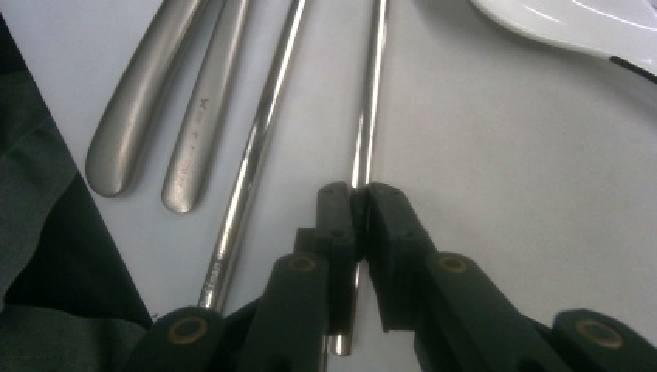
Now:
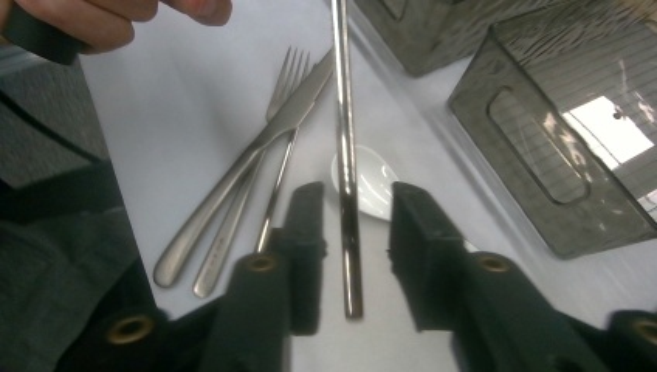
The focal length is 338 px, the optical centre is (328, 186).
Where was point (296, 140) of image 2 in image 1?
out of view
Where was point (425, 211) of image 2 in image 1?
on the gripper
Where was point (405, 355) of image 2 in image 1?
hidden
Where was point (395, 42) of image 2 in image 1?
out of view
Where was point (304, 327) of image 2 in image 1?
on the gripper
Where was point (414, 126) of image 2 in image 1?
out of view
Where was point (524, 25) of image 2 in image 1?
out of view
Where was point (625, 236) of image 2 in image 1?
out of view
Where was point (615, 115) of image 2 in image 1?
out of view
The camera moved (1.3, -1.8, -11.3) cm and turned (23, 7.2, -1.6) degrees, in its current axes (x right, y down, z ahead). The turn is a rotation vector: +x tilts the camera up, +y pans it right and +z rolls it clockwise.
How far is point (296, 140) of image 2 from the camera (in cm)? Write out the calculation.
Match in image 1: out of view, so can't triangulate
Depth by eye: about 25.7 cm
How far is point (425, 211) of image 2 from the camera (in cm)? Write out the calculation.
Match in image 1: it moves with the camera, so can't triangulate
Depth by eye: about 8.6 cm
